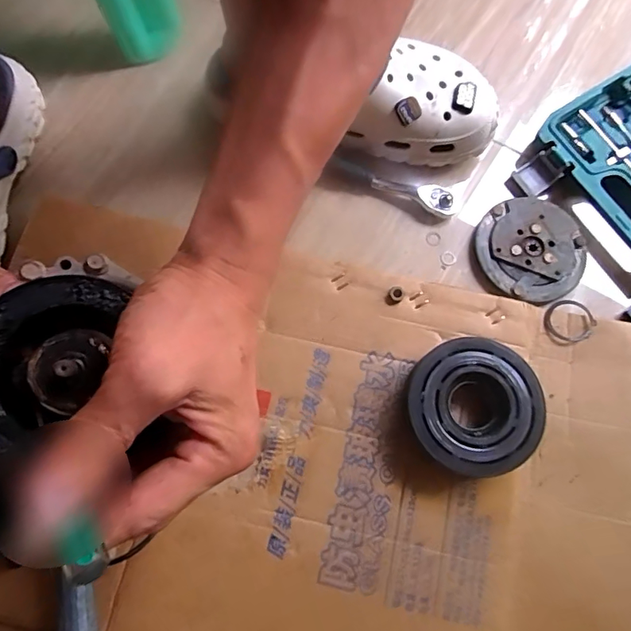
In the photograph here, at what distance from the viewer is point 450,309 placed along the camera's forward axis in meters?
0.409

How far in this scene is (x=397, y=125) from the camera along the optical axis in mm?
409

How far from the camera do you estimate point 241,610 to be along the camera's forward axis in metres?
0.349

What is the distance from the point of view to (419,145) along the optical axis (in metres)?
0.427

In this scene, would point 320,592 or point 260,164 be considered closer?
point 260,164

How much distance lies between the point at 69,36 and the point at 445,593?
25.04 inches

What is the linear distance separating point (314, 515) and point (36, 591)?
203 mm

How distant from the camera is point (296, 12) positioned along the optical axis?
19.2 cm

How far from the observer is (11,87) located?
0.417 metres

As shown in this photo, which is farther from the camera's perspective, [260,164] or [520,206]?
[520,206]

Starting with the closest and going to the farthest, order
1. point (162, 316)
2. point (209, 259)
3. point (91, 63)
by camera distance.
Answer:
1. point (162, 316)
2. point (209, 259)
3. point (91, 63)

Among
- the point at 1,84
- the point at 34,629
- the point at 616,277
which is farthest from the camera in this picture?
the point at 616,277

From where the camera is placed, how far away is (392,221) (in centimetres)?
45.0

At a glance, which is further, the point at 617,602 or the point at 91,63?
the point at 91,63

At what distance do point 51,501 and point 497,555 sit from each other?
0.324 m

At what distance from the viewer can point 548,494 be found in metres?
0.376

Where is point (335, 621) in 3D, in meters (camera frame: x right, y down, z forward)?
(0.015, 0.221, 0.346)

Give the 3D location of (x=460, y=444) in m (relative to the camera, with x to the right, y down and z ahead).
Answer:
(0.107, 0.095, 0.348)

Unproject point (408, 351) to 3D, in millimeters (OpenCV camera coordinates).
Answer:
(80, 31, 402)

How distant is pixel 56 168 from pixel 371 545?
437 millimetres

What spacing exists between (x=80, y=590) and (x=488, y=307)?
1.238ft

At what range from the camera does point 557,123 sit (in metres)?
0.447

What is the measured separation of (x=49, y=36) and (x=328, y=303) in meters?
0.422
